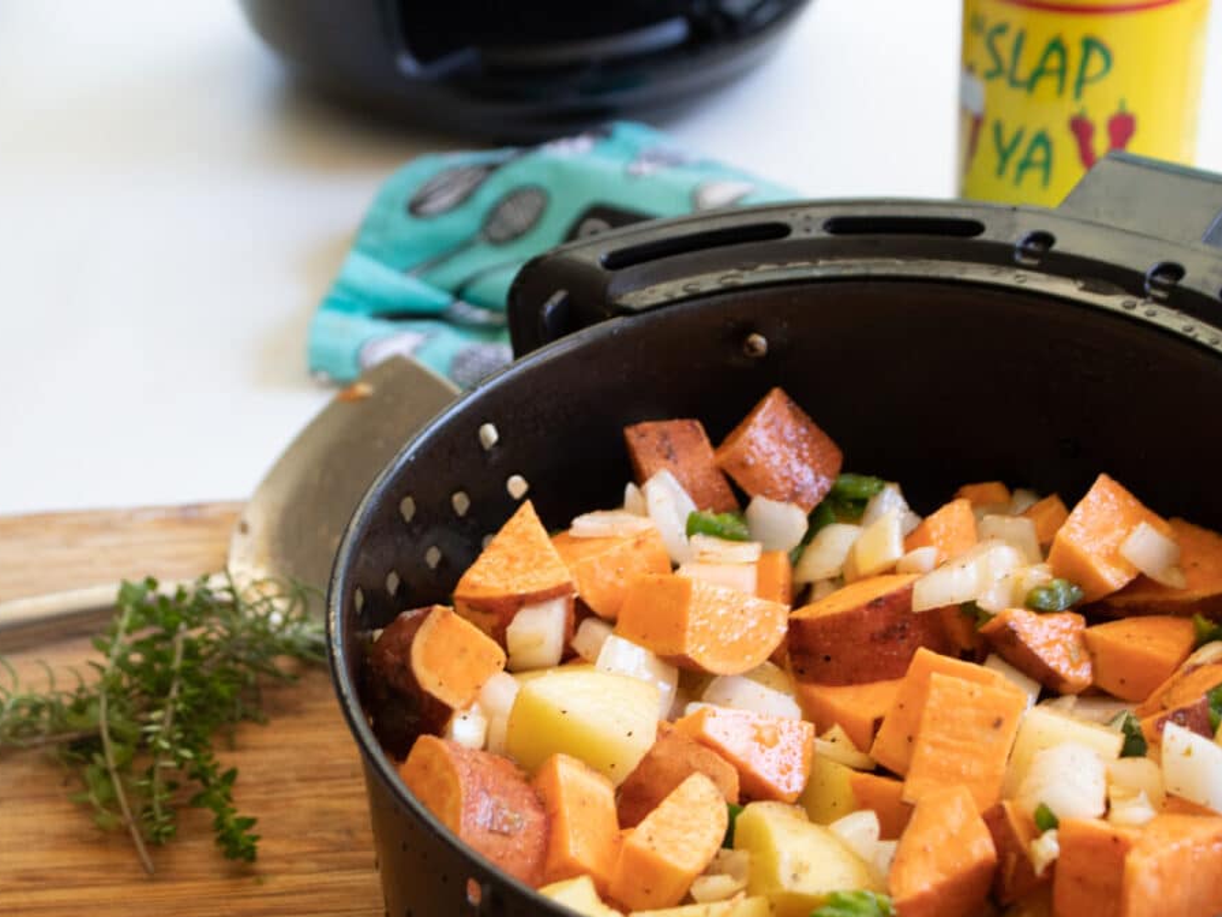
[request] distance from the diced sweet potato near (x=1206, y=580) to the onion piece near (x=670, y=513)?
[reply] 13 centimetres.
[request] Quick one: the diced green pepper near (x=851, y=916) or the onion piece near (x=670, y=513), which is farther out from the camera?
[reply] The onion piece.
[request] Calculate the distance from the diced onion near (x=1210, y=774) to the diced green pepper near (x=851, y=916).
[reply] 9 centimetres.
[request] what is distance of the diced sweet potato near (x=1206, y=580) to the camera
[reply] 61 centimetres.
[request] Of the two, the diced onion near (x=1210, y=774) and the spot at (x=1038, y=122), which one is farther back?
[reply] The spot at (x=1038, y=122).
